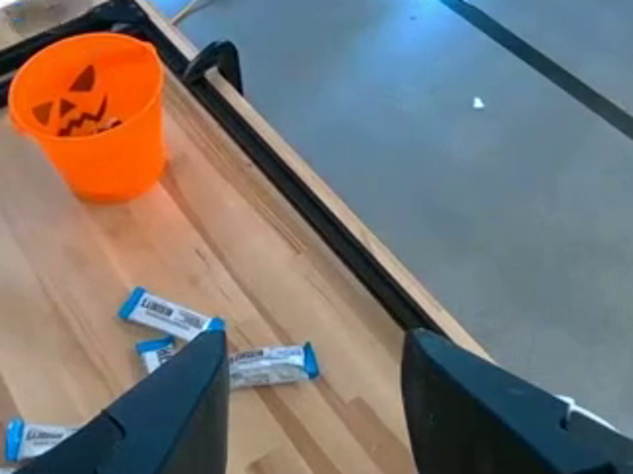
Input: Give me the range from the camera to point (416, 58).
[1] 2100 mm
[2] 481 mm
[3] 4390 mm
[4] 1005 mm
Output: [1]
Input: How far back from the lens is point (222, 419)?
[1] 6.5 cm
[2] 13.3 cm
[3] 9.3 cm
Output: [3]
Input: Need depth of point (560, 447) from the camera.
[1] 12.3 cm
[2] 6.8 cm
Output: [2]
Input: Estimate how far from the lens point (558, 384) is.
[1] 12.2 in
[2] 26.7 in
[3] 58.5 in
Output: [3]
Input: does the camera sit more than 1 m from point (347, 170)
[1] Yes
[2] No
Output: [1]
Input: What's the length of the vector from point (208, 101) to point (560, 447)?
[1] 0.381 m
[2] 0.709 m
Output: [2]
